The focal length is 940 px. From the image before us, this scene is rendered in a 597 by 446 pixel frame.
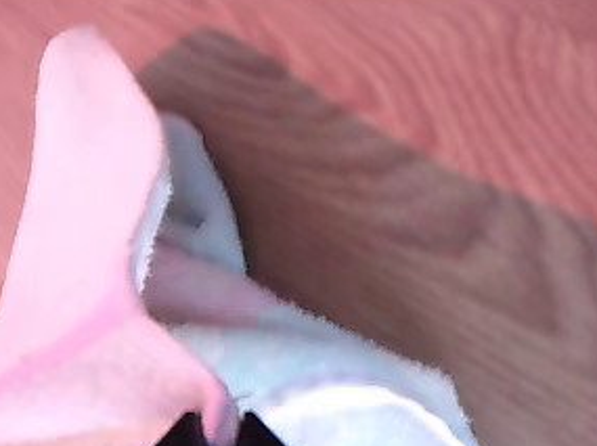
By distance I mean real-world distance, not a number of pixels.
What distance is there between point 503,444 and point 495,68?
9.5cm

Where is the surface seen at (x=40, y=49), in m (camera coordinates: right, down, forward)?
(-0.108, -0.073, 0.391)

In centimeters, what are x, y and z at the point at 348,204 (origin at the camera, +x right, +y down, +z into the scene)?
(1.4, -0.5, 27.5)

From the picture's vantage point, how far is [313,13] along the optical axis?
29.5 cm

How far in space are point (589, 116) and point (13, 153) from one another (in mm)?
248

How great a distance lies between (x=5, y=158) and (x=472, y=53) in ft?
0.731

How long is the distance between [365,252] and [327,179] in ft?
0.088

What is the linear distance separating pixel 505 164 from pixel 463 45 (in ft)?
0.119

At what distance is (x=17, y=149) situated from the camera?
0.392 metres

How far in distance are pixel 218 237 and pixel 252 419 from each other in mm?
166

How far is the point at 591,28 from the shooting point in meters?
0.237

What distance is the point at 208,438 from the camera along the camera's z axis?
4.86 inches

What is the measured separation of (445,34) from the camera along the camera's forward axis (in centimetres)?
26.4

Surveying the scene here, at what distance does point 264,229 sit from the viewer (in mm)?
295

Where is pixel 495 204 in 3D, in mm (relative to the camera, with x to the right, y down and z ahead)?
(49, -5, 245)

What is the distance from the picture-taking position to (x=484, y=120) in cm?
25.2

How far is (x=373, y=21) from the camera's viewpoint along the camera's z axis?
0.918 feet

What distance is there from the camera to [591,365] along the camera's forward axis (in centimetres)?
22.4
